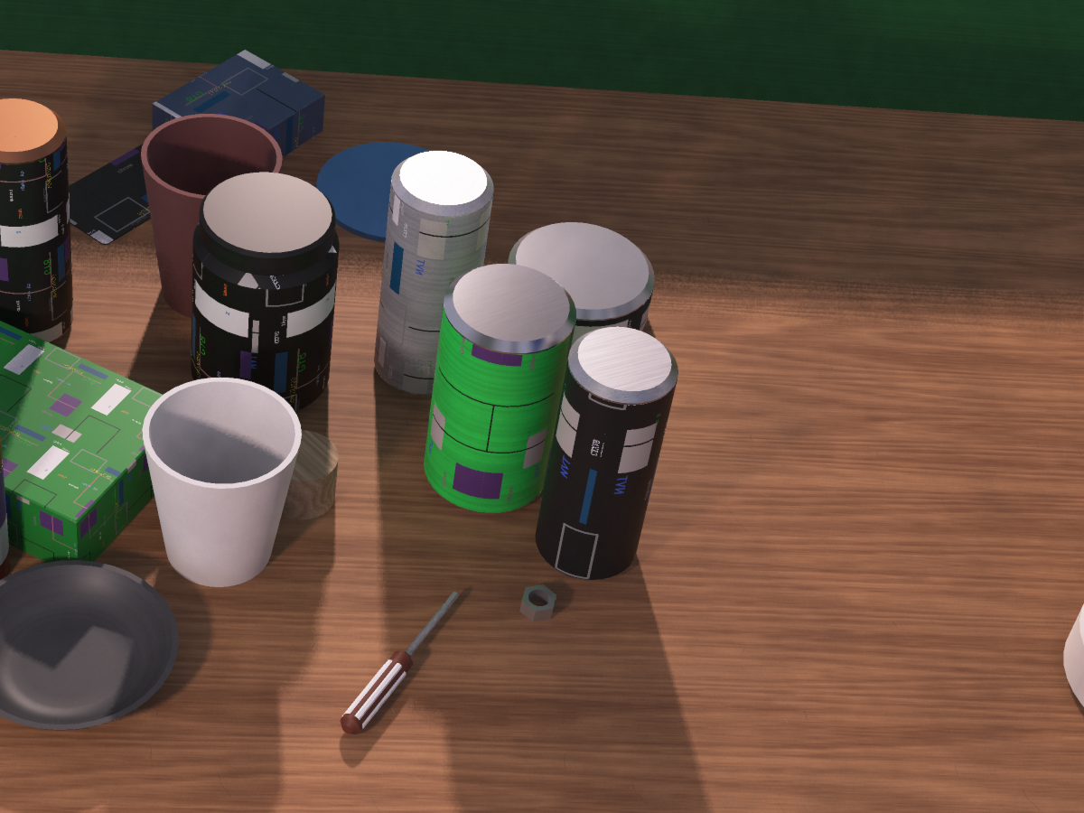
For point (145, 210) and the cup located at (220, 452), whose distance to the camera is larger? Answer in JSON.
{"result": "point (145, 210)"}
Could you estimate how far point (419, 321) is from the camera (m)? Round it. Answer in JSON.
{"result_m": 1.10}
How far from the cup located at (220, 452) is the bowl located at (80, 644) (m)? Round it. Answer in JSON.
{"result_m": 0.12}
